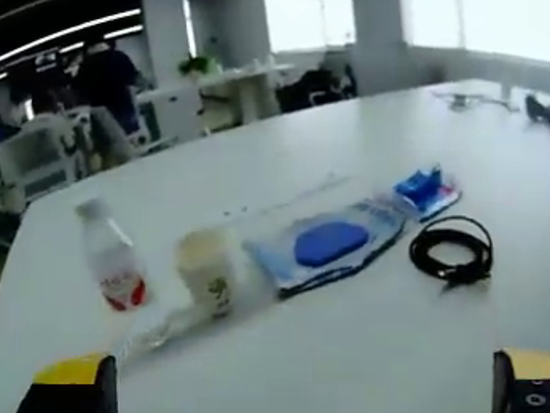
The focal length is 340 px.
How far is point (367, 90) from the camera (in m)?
1.508
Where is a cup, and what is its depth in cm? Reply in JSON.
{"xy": [203, 254], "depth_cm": 34.3}
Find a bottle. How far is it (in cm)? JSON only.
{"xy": [110, 254], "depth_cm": 27.3}
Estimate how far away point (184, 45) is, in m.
5.049
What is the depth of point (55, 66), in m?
2.373
